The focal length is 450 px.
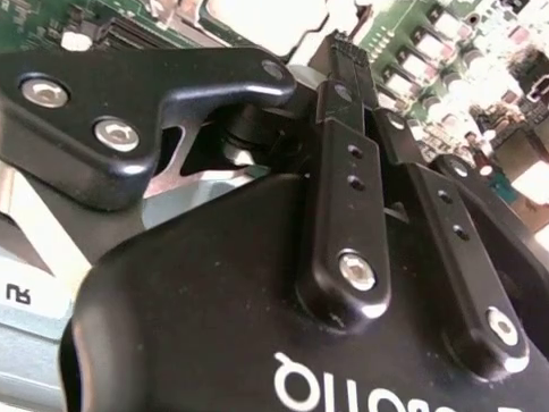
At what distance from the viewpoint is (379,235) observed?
7.4cm

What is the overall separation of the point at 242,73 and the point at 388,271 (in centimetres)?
5.8

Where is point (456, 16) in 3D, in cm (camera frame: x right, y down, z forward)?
(7.5, -7.8, 18.6)

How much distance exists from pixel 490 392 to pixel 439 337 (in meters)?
0.01

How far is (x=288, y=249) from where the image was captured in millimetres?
71

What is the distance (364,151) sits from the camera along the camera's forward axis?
0.306 ft

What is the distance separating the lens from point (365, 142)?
0.317 ft

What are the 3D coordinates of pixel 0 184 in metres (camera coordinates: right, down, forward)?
(-0.046, -0.004, 0.077)

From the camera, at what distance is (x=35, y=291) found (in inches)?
5.85

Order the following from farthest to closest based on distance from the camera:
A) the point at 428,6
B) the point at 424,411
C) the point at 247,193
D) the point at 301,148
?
1. the point at 428,6
2. the point at 301,148
3. the point at 247,193
4. the point at 424,411

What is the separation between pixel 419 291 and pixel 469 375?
0.051ft

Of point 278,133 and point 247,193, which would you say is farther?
point 278,133

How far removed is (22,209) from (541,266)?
0.331 ft

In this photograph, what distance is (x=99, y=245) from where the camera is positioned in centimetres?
6.9

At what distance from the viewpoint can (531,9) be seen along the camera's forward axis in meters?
0.17

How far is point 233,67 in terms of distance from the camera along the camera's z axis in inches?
4.02

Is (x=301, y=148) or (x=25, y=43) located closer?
(x=301, y=148)

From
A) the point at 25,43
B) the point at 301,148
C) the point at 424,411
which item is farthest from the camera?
the point at 25,43

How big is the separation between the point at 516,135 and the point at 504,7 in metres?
0.06

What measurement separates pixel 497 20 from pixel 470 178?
112 millimetres

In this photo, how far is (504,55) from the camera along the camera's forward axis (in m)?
0.20

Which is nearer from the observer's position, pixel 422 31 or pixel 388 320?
pixel 388 320

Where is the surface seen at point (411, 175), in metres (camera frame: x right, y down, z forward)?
(0.029, -0.007, 0.096)
